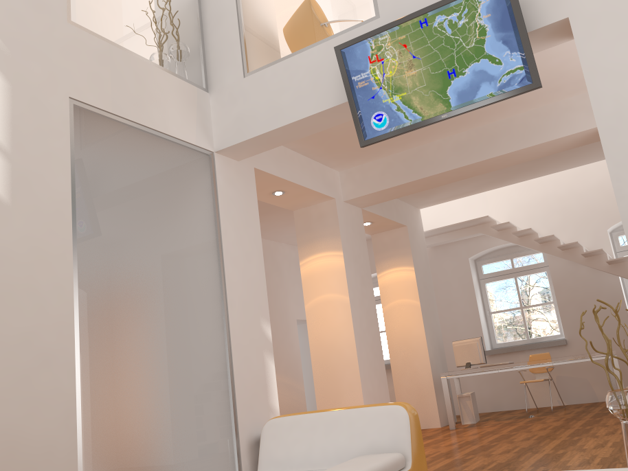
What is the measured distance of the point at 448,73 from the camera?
4.35 meters

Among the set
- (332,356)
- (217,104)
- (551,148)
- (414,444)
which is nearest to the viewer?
(414,444)

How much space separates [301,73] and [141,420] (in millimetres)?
3048

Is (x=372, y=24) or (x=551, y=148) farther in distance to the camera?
(x=551, y=148)

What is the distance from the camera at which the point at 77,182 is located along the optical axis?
4249 mm

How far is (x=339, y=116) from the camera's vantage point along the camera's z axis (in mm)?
5201

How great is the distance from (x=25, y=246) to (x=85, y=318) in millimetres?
616

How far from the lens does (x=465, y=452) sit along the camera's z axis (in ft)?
19.3

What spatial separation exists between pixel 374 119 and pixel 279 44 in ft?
4.45

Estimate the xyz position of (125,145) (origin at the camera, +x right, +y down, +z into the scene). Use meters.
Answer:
(-1.46, -0.70, 4.72)

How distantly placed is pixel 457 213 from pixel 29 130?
27.2 ft

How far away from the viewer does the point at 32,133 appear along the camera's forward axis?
4.01 meters

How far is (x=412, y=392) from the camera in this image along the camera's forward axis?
898cm

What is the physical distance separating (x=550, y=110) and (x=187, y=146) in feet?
12.7

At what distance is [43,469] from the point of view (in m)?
3.56

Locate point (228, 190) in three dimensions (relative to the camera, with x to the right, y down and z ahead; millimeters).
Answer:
(-796, -419, 5683)

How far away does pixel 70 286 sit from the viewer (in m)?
3.99

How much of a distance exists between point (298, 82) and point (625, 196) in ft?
9.06

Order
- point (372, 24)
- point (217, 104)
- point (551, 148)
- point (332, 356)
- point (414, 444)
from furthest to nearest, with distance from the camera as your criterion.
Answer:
1. point (332, 356)
2. point (551, 148)
3. point (217, 104)
4. point (372, 24)
5. point (414, 444)

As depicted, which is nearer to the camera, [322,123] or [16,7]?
[16,7]

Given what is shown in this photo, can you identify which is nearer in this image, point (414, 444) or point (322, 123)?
point (414, 444)

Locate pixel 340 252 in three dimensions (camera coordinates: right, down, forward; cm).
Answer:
(32, 20, 738)

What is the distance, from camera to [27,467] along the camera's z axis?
3.48m
